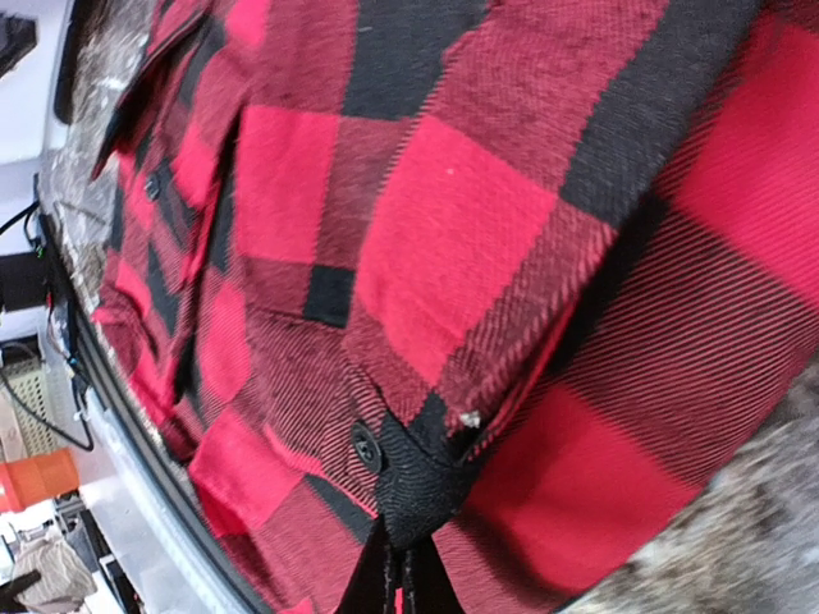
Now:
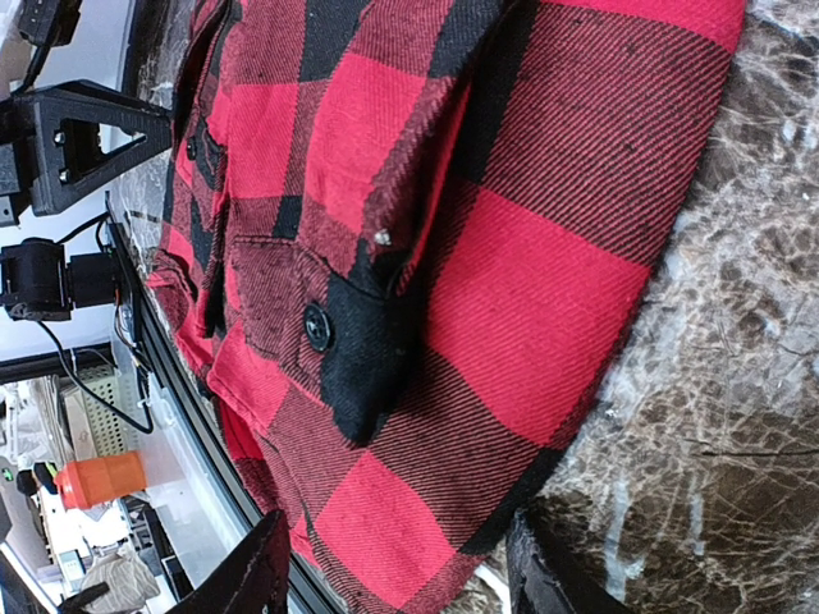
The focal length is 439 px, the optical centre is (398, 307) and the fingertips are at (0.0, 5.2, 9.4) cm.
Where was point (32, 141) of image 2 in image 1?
out of view
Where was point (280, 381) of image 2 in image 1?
[282, 482]
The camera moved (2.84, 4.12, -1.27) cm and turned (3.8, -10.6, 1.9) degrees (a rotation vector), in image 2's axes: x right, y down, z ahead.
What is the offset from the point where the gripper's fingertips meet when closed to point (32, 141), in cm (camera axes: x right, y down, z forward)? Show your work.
Same point in image 1: out of view, so can't triangulate
Depth ≈ 16.1 cm
Right of the camera ≈ -19.0 cm
Down from the camera ≈ -8.6 cm
From the fingertips = (right, down, depth) - fingertips = (-19.0, -8.6, 16.1) - (0.0, 5.2, 9.4) = (-19.0, -13.8, 6.7) cm
Between the fingers? no
